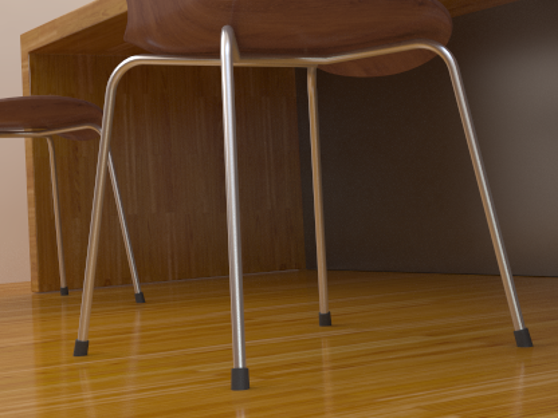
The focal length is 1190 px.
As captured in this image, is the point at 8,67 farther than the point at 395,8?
Yes

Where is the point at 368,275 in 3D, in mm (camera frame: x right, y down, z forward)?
(205, 151, 2738)

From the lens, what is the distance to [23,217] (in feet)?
11.0

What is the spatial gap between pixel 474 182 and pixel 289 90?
75cm

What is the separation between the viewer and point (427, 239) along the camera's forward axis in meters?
2.68

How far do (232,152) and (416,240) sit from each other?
1.58m

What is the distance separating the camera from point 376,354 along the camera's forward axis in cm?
133

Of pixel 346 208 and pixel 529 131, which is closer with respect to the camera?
pixel 529 131

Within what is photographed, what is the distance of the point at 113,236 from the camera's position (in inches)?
112

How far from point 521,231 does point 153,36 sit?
1235 mm

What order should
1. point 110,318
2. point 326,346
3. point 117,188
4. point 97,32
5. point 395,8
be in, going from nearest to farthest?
point 395,8 < point 326,346 < point 110,318 < point 117,188 < point 97,32

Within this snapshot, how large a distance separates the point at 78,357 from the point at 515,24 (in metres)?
1.29

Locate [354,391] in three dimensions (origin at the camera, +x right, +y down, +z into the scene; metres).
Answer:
(0.07, 0.16, 1.08)

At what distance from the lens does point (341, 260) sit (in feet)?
9.79

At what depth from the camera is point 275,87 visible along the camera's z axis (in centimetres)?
310

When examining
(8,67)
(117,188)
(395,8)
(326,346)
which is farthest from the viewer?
(8,67)

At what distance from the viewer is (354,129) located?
9.53 feet

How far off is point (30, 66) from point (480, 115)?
105 centimetres

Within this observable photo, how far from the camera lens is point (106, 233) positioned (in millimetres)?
2849

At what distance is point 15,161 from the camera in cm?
334

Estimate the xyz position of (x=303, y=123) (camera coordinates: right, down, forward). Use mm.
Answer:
(65, -223, 3102)

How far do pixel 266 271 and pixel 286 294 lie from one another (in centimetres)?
76

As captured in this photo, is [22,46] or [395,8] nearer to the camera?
[395,8]
